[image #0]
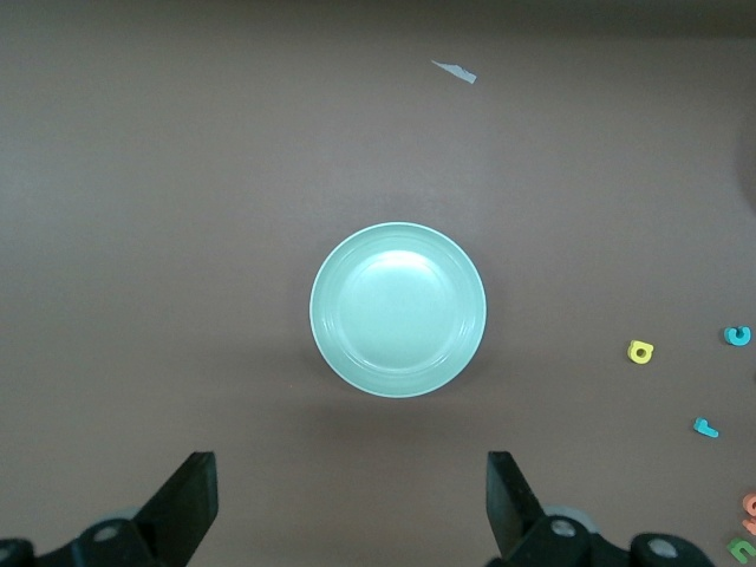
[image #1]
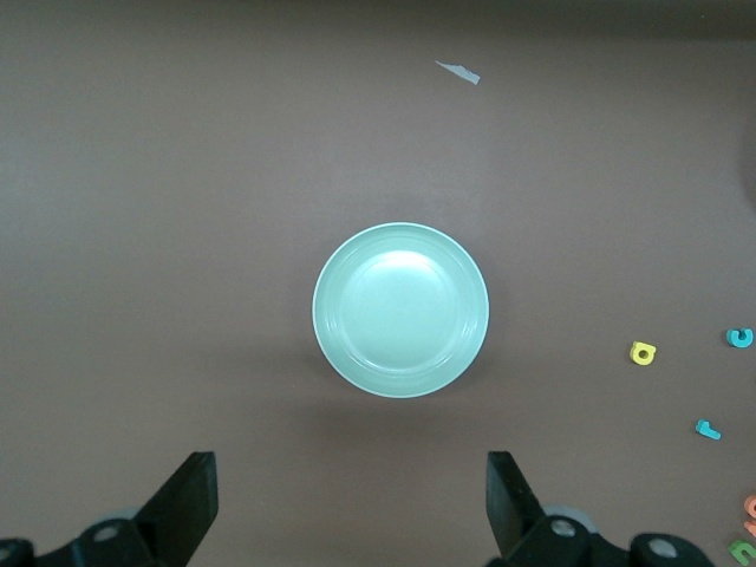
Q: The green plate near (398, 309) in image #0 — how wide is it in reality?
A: approx. 19.9 centimeters
